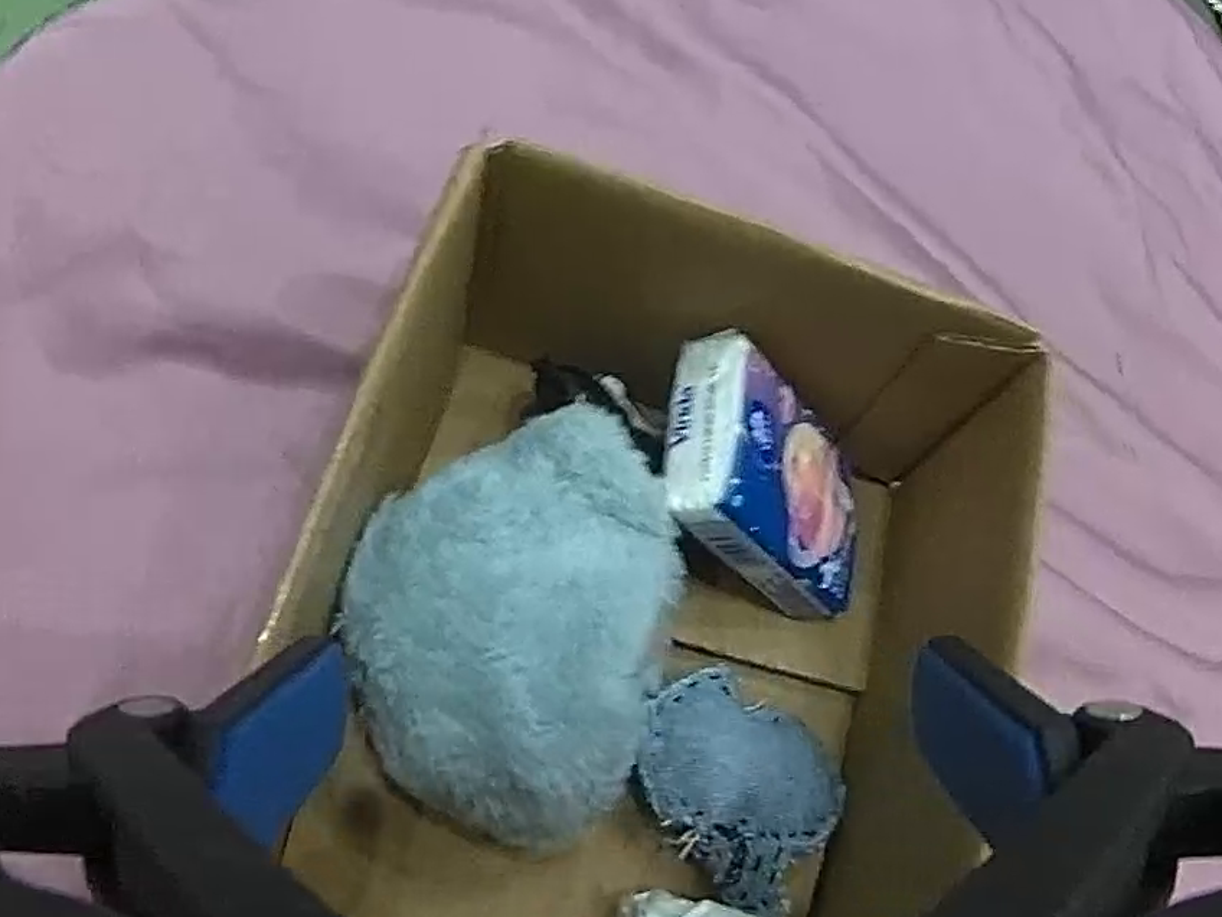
Determine the distance from the blue tissue pack at (760, 480) to the light blue plush at (512, 591).
[A] 72 mm
[B] 20 mm
[C] 38 mm
-> [A]
will need to grip the light blue plush at (512, 591), how wide is it
[A] 34 mm
[B] 48 mm
[C] 69 mm
-> [C]
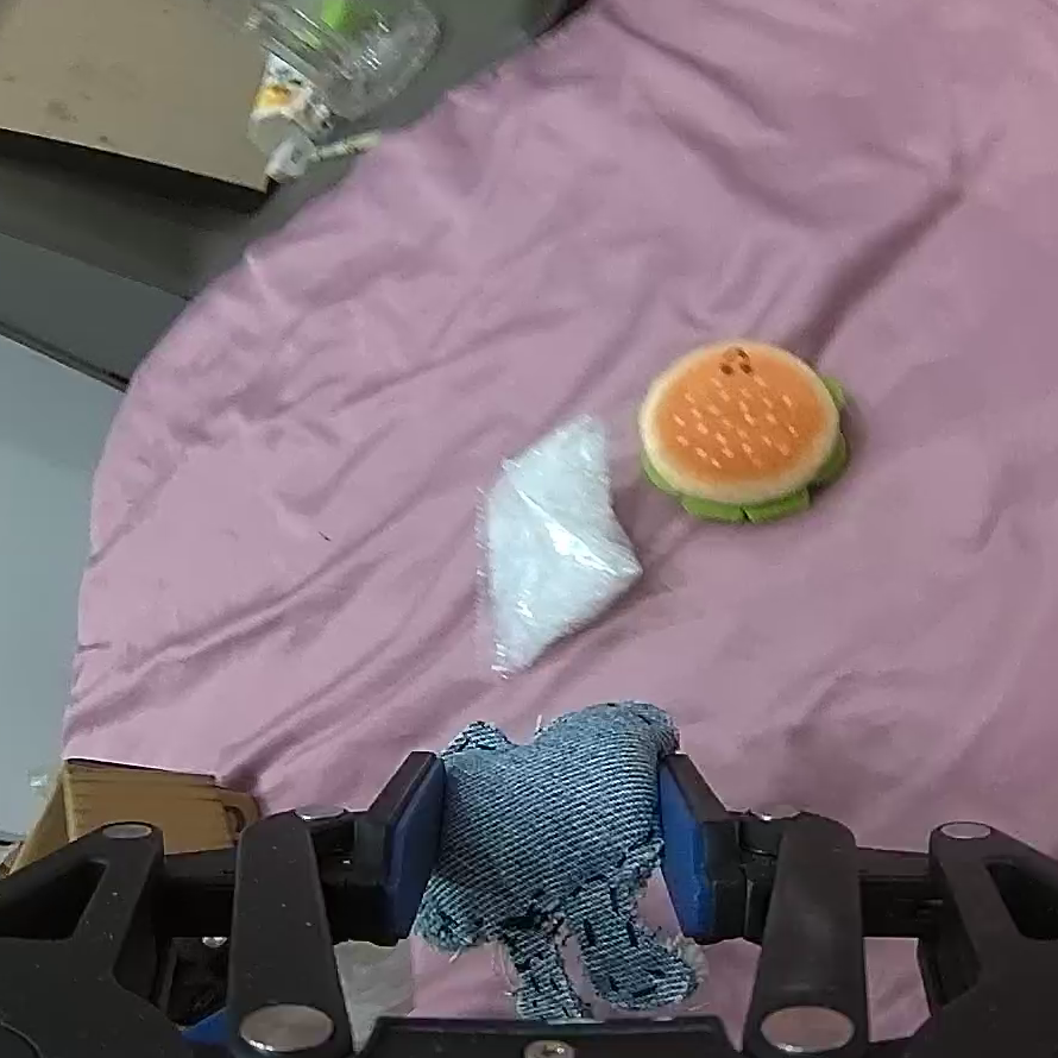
Determine the distance from the grey-blue plush toy at (554, 829) to the cardboard box at (190, 807).
[A] 147 mm
[B] 78 mm
[C] 41 mm
[D] 277 mm
-> [D]
will need to grip the small burger toy at (738, 427), how wide is it
[A] 32 mm
[B] 58 mm
[C] 104 mm
-> [B]
